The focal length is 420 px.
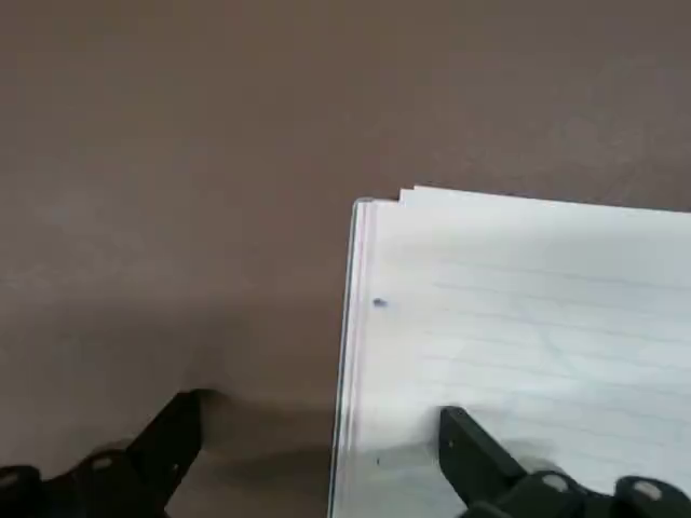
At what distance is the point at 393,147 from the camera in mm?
144

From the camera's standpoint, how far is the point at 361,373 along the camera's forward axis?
141 mm

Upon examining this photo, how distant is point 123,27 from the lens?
0.499 ft

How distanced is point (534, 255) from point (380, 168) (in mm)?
58

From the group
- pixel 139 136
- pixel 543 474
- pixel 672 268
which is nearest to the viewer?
pixel 543 474

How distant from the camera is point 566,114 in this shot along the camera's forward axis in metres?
0.139

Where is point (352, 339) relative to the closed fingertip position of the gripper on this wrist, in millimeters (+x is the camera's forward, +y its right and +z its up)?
(-14, 10, 25)

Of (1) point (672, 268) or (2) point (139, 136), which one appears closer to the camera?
(1) point (672, 268)

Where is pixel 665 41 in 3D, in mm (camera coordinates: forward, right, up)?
(137, 104, 73)

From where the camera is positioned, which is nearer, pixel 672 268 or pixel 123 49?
pixel 672 268

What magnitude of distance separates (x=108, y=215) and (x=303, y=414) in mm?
102

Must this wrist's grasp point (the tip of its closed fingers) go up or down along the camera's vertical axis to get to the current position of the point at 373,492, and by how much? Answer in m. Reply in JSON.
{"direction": "down", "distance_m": 0.026}

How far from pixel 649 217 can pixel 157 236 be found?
6.53 inches

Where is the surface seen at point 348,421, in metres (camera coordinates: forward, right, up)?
(0.142, 0.000, -0.053)

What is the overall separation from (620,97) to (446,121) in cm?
5.7

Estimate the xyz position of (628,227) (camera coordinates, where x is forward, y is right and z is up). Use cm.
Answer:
(13.2, 8.9, 1.2)

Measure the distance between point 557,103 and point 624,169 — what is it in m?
0.031

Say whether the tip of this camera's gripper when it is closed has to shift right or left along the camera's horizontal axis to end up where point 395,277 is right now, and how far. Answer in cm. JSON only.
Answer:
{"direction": "right", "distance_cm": 2.4}

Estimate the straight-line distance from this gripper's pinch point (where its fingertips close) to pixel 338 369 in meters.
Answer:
0.019

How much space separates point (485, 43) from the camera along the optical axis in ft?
0.465

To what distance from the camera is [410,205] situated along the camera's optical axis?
0.139 metres

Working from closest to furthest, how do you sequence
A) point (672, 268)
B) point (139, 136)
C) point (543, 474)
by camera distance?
point (543, 474), point (672, 268), point (139, 136)

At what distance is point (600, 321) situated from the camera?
0.132 meters

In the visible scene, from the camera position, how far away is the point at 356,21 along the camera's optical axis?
0.477 ft

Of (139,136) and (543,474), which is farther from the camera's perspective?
(139,136)

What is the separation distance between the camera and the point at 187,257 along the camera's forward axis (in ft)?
0.494

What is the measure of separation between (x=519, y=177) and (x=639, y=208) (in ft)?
0.131
